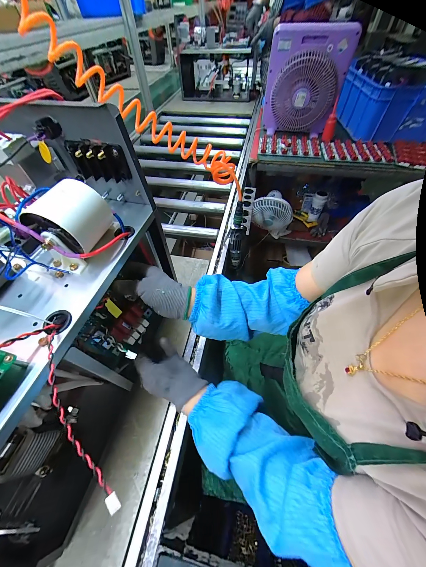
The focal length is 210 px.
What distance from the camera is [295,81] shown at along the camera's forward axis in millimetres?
827

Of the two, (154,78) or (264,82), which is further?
(154,78)

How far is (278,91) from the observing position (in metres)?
0.863

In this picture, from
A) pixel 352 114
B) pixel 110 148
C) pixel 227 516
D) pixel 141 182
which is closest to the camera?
pixel 110 148

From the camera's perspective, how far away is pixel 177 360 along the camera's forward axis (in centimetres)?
38.7

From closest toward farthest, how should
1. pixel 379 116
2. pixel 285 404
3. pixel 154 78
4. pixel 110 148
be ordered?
pixel 110 148 < pixel 285 404 < pixel 379 116 < pixel 154 78

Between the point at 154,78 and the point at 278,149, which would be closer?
the point at 278,149

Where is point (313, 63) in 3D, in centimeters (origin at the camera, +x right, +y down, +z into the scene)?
(37.4, -81.7, 78.8)

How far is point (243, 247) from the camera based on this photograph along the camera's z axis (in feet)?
4.173

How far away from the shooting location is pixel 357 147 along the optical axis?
0.896 metres

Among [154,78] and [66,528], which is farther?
[154,78]

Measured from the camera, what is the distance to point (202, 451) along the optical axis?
28.8cm

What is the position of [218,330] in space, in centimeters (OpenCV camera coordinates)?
(0.8, 7.5, 34.2)

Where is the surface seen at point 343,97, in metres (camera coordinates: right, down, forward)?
(0.634, -0.909, 1.035)

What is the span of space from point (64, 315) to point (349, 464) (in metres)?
0.333

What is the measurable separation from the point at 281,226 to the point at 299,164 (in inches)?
11.08

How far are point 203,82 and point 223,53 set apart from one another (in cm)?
17.6

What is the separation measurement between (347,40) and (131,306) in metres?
1.135

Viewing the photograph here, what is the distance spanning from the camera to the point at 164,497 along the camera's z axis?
34.0cm

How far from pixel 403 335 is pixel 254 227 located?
1.068 metres

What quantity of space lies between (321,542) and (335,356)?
6.76 inches

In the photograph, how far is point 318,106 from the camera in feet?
2.942

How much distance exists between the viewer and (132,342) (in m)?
0.359
